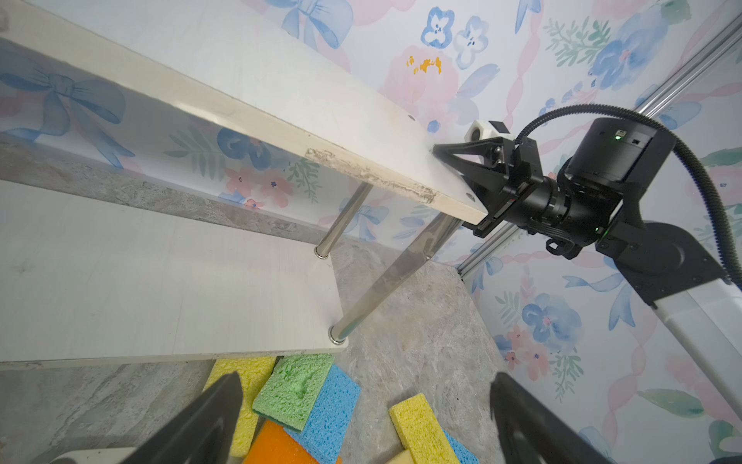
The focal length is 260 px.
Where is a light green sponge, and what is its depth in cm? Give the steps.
Location: (287, 397)
Edges: (272, 374), (318, 395)
Apparent span = sqrt((318 - 272)^2 + (395 - 374)^2) = 51 px
Real span ≈ 6.9 cm
Distance = focal length * real span / apparent span = 260 * 6.9 / 51 = 35.2 cm
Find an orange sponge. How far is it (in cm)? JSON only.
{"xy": [274, 448], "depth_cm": 31.7}
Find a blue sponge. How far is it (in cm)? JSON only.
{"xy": [320, 437], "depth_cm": 33.8}
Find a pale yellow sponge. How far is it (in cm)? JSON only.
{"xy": [253, 369], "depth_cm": 36.7}
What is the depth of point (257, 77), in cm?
15.0
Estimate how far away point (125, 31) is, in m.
0.110
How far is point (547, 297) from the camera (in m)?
0.763
